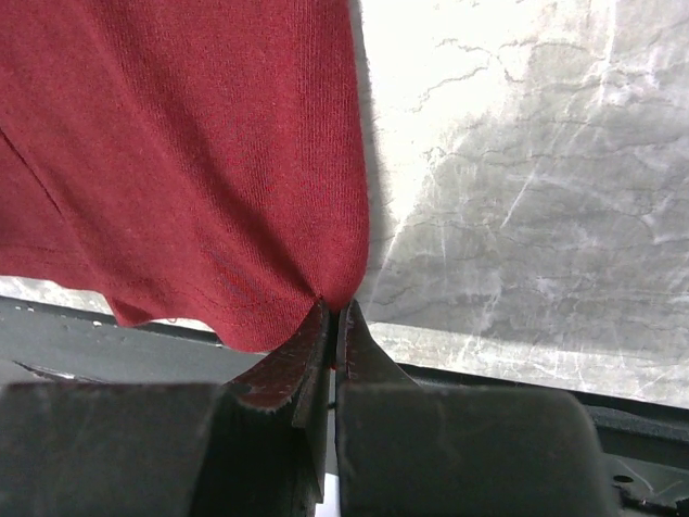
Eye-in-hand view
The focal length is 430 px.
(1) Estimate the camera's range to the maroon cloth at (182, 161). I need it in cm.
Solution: 12.0 centimetres
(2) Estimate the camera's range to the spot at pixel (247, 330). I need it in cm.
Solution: 16.2 centimetres
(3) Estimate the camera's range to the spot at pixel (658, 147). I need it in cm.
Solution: 8.3 centimetres
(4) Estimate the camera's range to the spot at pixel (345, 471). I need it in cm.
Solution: 3.0 centimetres
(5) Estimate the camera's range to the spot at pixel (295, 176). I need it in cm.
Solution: 11.4 centimetres
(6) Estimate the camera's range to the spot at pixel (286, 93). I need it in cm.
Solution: 9.9 centimetres
